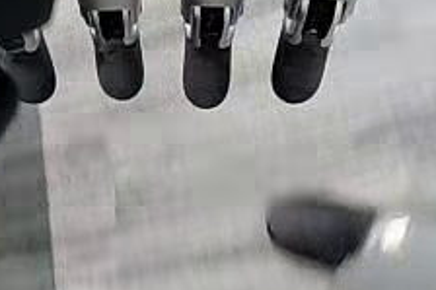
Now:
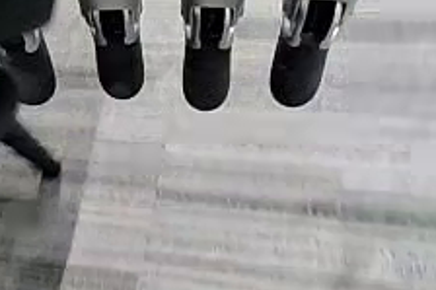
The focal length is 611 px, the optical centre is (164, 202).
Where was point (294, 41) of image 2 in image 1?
on the gripper
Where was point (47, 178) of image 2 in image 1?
hidden
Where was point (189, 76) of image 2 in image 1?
on the gripper
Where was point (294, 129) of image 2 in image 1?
out of view
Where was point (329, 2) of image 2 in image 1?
on the gripper
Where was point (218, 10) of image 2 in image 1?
on the gripper
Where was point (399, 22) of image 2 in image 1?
out of view
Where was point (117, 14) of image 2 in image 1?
on the gripper
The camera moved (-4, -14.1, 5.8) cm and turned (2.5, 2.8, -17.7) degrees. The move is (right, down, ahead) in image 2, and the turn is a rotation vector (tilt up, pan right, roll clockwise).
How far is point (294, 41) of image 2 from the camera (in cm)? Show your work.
Same point in image 1: it moves with the camera, so can't triangulate
Depth by eye: about 16.0 cm
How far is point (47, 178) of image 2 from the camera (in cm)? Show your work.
Same point in image 1: hidden, so can't triangulate
Depth by eye: about 68.9 cm
